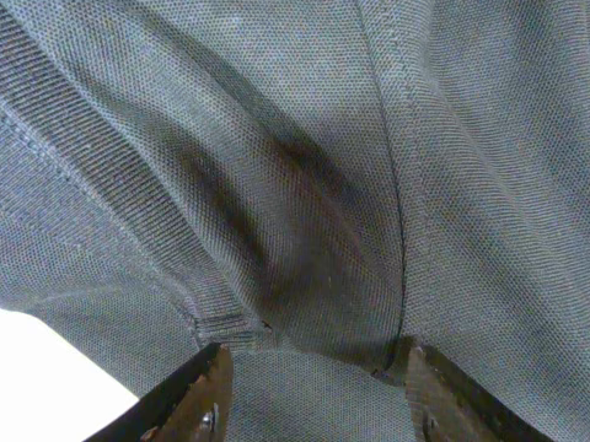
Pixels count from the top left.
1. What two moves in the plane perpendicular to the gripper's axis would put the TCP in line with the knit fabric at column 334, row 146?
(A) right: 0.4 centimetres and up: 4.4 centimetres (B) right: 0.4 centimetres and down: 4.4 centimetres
(A)
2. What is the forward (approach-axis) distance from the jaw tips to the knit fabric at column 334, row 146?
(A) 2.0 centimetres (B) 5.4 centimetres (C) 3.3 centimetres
(C)
